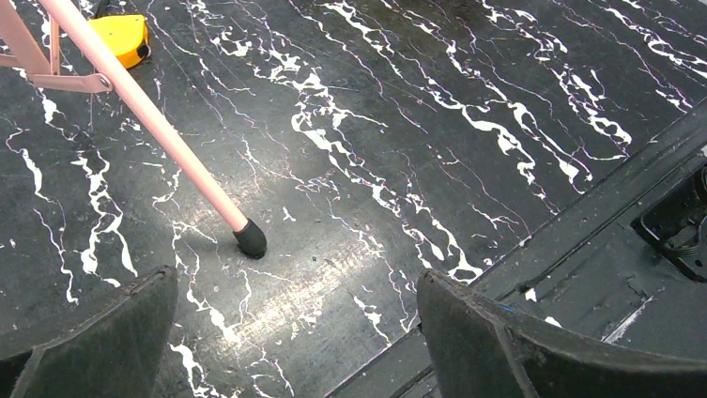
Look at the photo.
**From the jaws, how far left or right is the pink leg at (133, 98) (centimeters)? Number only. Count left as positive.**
+9.8

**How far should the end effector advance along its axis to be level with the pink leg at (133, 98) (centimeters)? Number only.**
13.3

